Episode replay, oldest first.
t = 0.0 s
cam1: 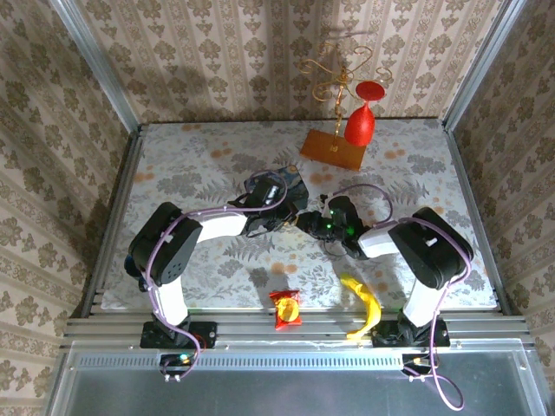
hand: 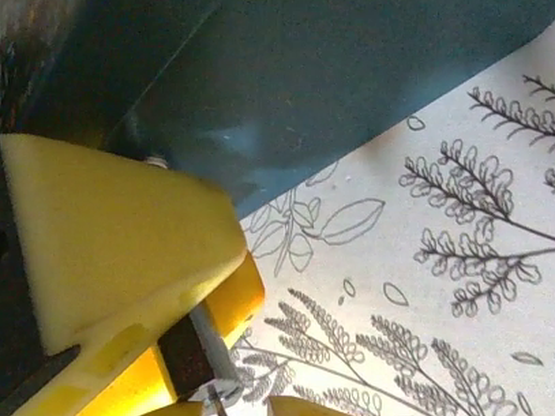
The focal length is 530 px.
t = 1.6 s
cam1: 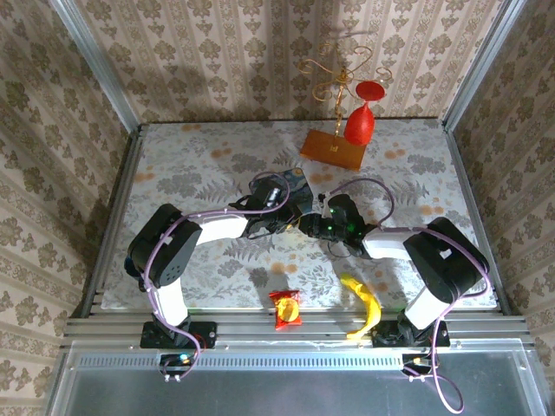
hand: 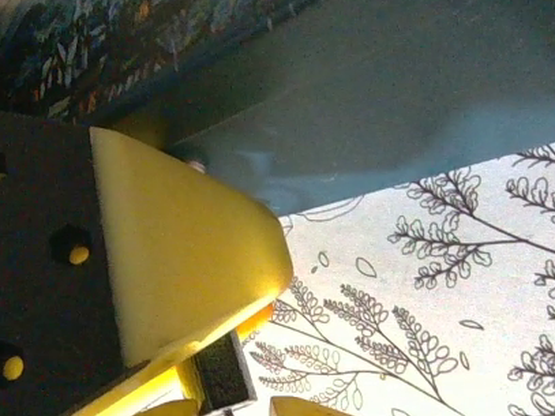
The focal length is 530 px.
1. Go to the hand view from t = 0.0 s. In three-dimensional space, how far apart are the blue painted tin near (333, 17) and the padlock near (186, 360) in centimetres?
6.0 cm.
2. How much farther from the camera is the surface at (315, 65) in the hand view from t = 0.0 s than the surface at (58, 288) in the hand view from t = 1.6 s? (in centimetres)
2.3 cm.
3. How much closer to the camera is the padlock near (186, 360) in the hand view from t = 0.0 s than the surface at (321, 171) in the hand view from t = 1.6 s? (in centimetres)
2.4 cm.
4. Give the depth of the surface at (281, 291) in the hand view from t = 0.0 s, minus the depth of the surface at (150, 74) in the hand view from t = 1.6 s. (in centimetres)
7.0 cm.
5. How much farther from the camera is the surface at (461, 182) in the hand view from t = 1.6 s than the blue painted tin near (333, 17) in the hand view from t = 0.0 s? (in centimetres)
4.9 cm.
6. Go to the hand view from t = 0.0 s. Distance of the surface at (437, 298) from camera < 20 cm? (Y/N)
Y.
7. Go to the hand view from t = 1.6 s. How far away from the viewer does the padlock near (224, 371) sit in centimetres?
9.1 cm.
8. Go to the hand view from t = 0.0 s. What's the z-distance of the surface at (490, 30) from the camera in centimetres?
9.3 cm.
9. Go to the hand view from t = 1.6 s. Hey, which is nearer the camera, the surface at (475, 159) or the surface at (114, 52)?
The surface at (114, 52).
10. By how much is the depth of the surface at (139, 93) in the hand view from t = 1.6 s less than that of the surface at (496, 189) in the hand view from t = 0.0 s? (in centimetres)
2.3 cm.
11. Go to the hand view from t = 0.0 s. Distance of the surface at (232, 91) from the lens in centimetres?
9.1 cm.
